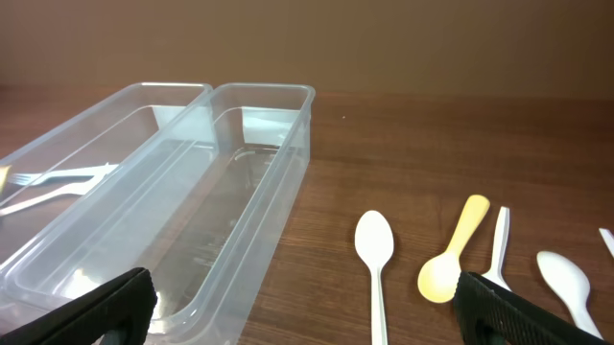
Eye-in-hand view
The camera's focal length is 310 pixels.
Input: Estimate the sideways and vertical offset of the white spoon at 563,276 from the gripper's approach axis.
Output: right 221 mm; down 120 mm
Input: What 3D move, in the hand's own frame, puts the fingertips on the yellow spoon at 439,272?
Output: right 114 mm; down 117 mm; forward 133 mm
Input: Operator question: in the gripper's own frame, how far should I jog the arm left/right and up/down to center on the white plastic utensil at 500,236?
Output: right 192 mm; down 113 mm
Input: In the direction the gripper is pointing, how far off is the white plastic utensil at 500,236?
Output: 180 mm
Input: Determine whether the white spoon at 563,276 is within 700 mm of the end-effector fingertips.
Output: yes
